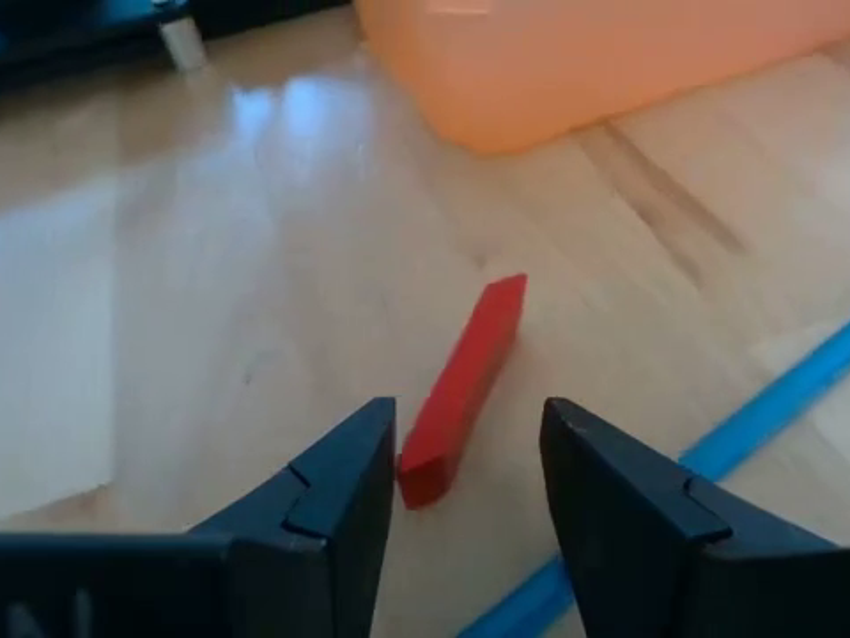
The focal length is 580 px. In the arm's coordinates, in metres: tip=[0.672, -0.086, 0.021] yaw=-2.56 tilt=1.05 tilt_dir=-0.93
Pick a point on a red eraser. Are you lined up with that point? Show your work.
Red eraser: pixel (464, 383)
Spot straight below the gripper: (476, 445)
Offset right in the picture ≈ -0.001 m
Offset up in the picture ≈ 0.011 m
Picture right, in the arm's axes = (cos(yaw), sin(yaw)) = (cos(-2.56), sin(-2.56)) = (-0.836, -0.549)
Picture up, in the arm's axes = (-sin(yaw), cos(yaw)) = (0.549, -0.836)
Move = offset right * picture right + offset up * picture up = -0.001 * (-0.836, -0.549) + 0.011 * (0.549, -0.836) = (0.007, -0.009) m
Target = tip + move = (0.672, -0.086) + (0.007, -0.009) = (0.679, -0.095) m
Distance to move = sqrt(0.007^2 + (-0.009)^2) = 0.011 m
Lined up (within 0.02 m)? 0.011 < 0.02, so yes
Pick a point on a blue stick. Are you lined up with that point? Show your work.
Blue stick: pixel (795, 383)
Spot straight below the gripper: (476, 445)
Offset right in the picture ≈ 0.068 m
Offset up in the picture ≈ 0.012 m
Picture right, in the arm's axes = (cos(yaw), sin(yaw)) = (cos(-2.56), sin(-2.56)) = (-0.836, -0.549)
Picture up, in the arm's axes = (-sin(yaw), cos(yaw)) = (0.549, -0.836)
Move = offset right * picture right + offset up * picture up = 0.068 * (-0.836, -0.549) + 0.012 * (0.549, -0.836) = (-0.050, -0.047) m
Target = tip + move = (0.672, -0.086) + (-0.050, -0.047) = (0.622, -0.133) m
Distance to move = sqrt((-0.050)^2 + (-0.047)^2) = 0.069 m
Lined up (within 0.02 m)? 0.069 >= 0.02, so no
